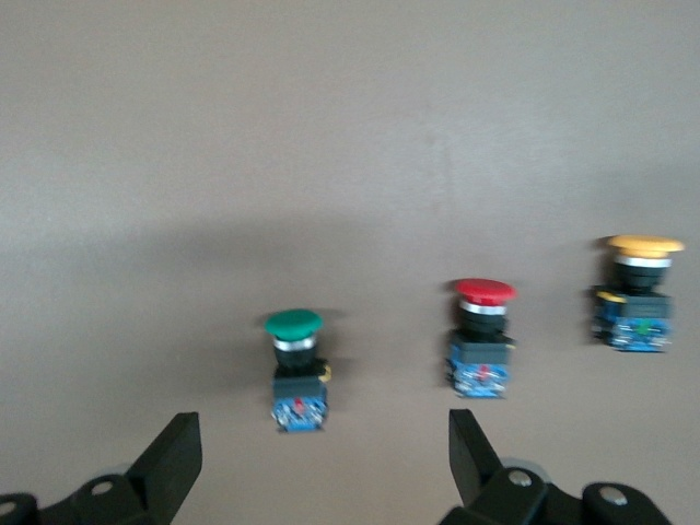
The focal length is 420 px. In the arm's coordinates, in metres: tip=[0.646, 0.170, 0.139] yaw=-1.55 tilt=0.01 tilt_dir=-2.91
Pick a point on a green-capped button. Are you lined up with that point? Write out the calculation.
Green-capped button: pixel (292, 325)
Spot straight below the gripper: (335, 323)
Error right in the image ≈ -0.027 m
Error up in the image ≈ 0.006 m
Image right, in the arm's axes = (cos(yaw), sin(yaw)) = (cos(-1.55), sin(-1.55)) = (0.021, -1.000)
Image up, in the arm's axes = (-sin(yaw), cos(yaw)) = (1.000, 0.021)
Move = error right × image right + error up × image up = -0.027 × (0.021, -1.000) + 0.006 × (1.000, 0.021) = (0.005, 0.027) m
Target = tip + move = (0.646, 0.170) + (0.005, 0.027) = (0.651, 0.197) m
Distance to move = √(0.005² + 0.027²) = 0.027 m
Lined up (within 0.02 m)? 0.027 ≥ 0.02, so no
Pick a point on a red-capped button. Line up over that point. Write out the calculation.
Red-capped button: pixel (485, 292)
Spot straight below the gripper: (335, 323)
Error right in the image ≈ 0.099 m
Error up in the image ≈ 0.026 m
Image right, in the arm's axes = (cos(yaw), sin(yaw)) = (cos(-1.55), sin(-1.55)) = (0.021, -1.000)
Image up, in the arm's axes = (-sin(yaw), cos(yaw)) = (1.000, 0.021)
Move = error right × image right + error up × image up = 0.099 × (0.021, -1.000) + 0.026 × (1.000, 0.021) = (0.028, -0.098) m
Target = tip + move = (0.646, 0.170) + (0.028, -0.098) = (0.674, 0.072) m
Distance to move = √(0.028² + (-0.098)²) = 0.102 m
Lined up already (within 0.02 m)? 0.102 ≥ 0.02, so no
